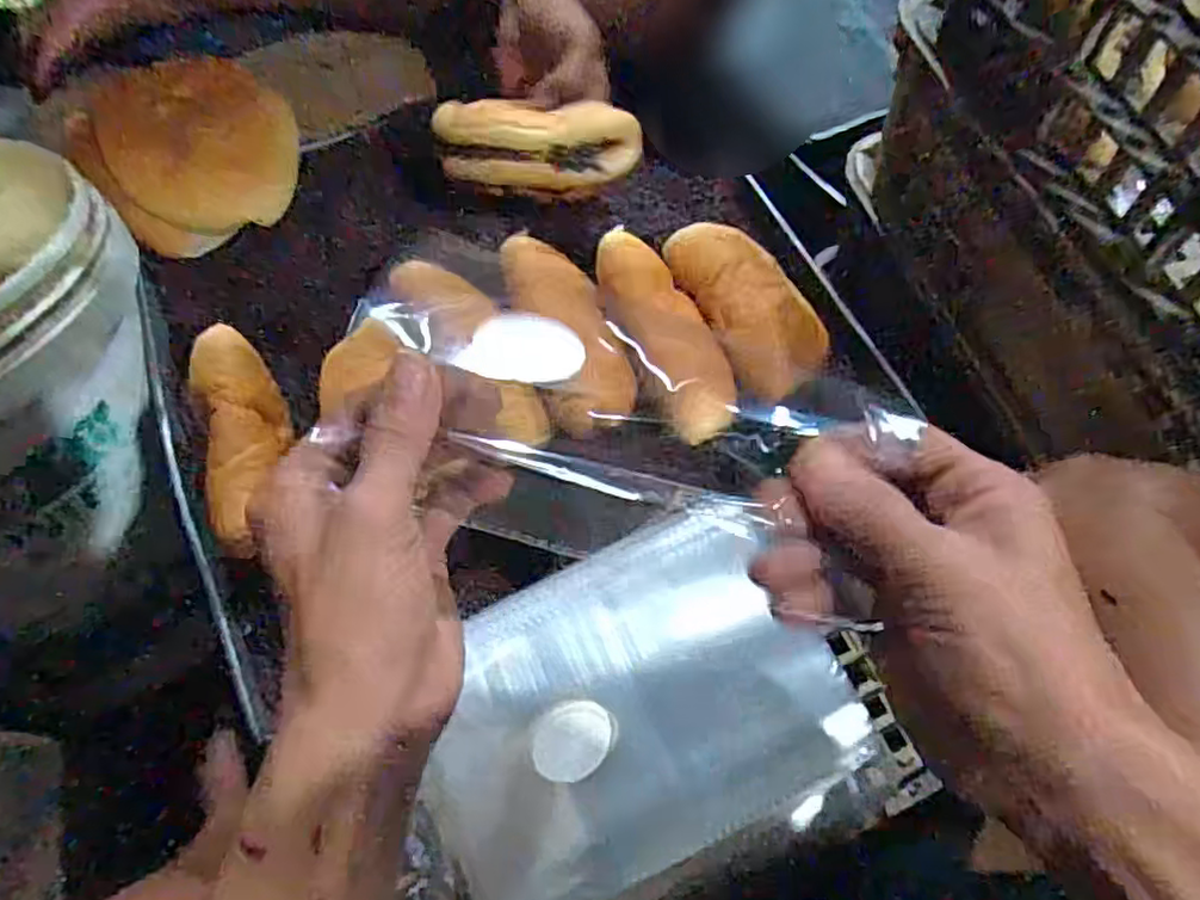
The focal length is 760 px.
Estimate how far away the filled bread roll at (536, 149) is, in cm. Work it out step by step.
Opposite edges: (437, 147), (642, 150)
Real size ≈ 13.8 cm
Size in pixels = sqrt((642 - 437)^2 + (150 - 147)^2) = 205 px
Distance from the camera = focal length * real size / size in pixels = 760 * 13.8 / 205 = 51.2 cm
